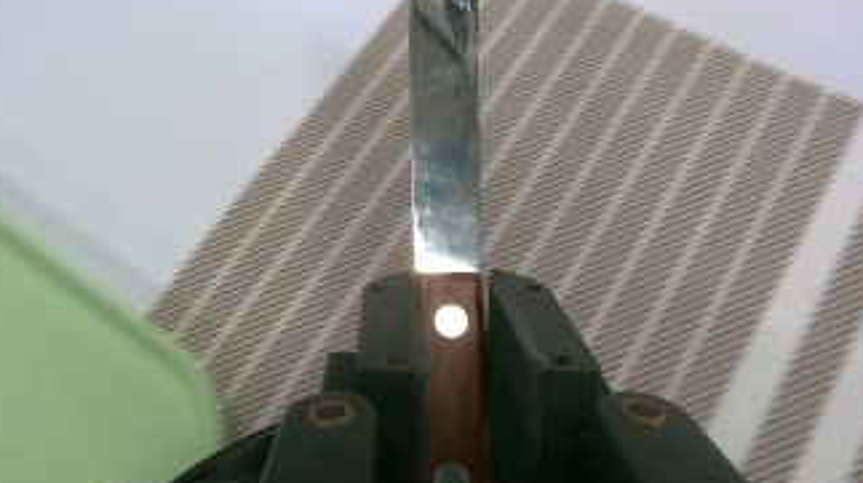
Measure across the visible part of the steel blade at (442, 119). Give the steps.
True span ≈ 1.1 cm
Edges: (413, 120), (477, 119)
Span in the image = √((477 - 413)² + (120 - 119)²) = 64 px
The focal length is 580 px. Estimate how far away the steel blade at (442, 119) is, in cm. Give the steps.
Depth = focal length · true span / span in the image = 580 · 1.1 / 64 = 10.0 cm
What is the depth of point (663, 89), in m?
0.188
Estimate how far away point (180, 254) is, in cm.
18.1
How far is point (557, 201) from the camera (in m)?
0.177
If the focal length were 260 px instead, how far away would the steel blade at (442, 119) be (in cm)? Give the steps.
Depth = focal length · true span / span in the image = 260 · 1.1 / 64 = 4.5 cm
